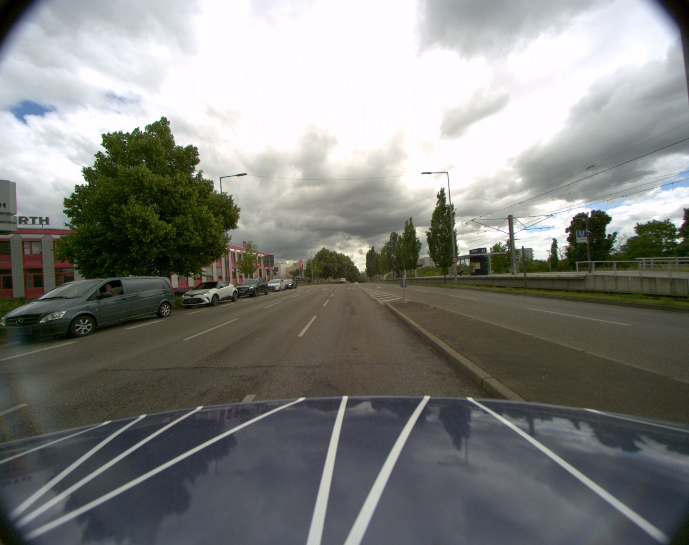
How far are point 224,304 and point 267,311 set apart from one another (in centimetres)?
613

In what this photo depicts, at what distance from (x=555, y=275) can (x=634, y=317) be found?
546 inches

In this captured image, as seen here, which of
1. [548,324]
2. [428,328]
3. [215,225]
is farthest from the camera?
[215,225]

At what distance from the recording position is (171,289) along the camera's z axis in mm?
11137

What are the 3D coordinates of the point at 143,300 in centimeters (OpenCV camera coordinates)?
(-798, 100, 956)

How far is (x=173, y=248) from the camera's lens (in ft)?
45.5

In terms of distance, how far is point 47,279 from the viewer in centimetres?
2503

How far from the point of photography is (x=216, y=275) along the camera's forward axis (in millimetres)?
38799

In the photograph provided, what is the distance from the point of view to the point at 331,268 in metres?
74.9

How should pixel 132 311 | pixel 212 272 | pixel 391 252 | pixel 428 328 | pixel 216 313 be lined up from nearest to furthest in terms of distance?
pixel 428 328, pixel 132 311, pixel 216 313, pixel 212 272, pixel 391 252

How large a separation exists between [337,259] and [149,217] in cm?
6573

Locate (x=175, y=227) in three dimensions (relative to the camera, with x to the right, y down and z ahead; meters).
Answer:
(-9.90, -2.76, 14.08)

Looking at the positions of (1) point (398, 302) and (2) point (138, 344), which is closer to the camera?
(2) point (138, 344)

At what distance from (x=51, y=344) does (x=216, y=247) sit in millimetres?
9934

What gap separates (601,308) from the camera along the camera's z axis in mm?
9428

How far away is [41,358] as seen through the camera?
5574 millimetres

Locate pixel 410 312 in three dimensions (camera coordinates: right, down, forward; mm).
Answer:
(2421, 1398, 9020)

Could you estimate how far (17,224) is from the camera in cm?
1570

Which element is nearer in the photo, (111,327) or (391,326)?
(391,326)

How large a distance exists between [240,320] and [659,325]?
12.9 metres

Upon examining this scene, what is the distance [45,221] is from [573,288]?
4967cm

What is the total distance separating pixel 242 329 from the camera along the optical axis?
784cm
